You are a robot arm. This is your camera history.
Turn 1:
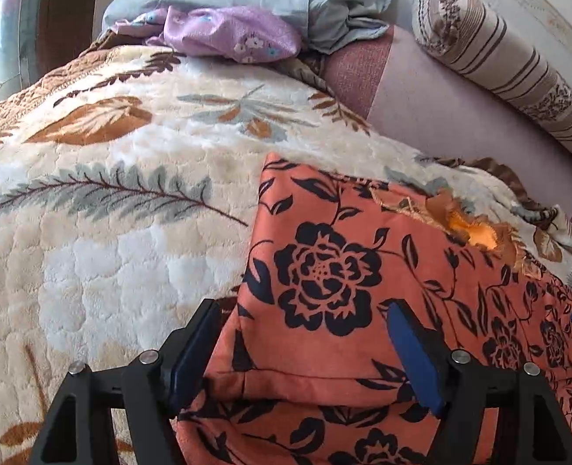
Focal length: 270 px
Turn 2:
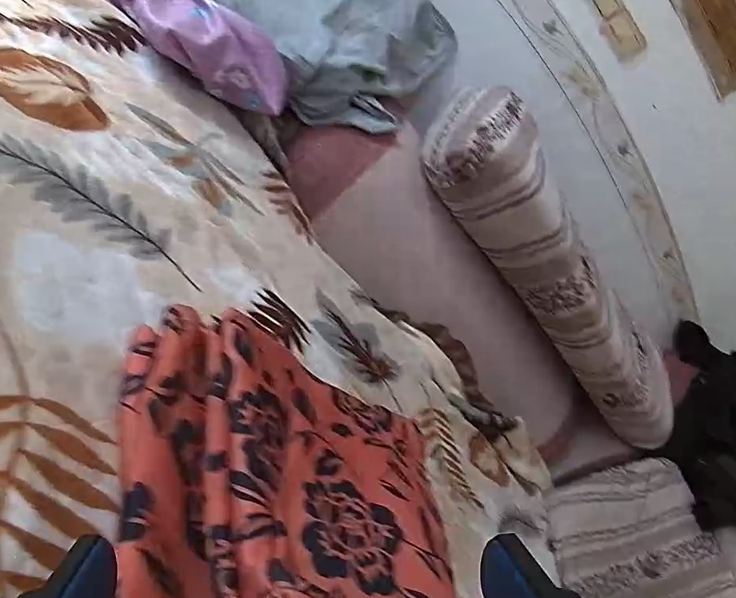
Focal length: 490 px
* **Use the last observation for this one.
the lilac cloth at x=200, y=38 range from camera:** 46 cm
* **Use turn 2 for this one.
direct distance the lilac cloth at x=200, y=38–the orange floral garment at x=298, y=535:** 49 cm
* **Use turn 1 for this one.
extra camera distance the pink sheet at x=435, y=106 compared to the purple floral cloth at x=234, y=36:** 7 cm
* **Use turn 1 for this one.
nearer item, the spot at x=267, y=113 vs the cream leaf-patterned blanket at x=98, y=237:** The cream leaf-patterned blanket at x=98, y=237
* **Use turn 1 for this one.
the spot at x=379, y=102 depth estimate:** 40 cm
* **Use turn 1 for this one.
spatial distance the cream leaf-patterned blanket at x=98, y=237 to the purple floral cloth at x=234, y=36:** 33 cm
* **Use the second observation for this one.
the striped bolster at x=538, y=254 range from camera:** 67 cm
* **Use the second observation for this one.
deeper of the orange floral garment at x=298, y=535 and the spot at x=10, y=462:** The orange floral garment at x=298, y=535
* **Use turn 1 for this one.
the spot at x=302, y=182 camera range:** 20 cm
